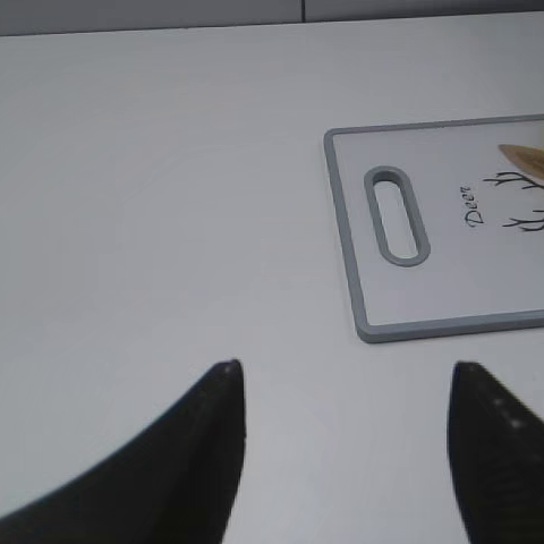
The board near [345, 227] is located thirteen inches from the end effector's fingertips.
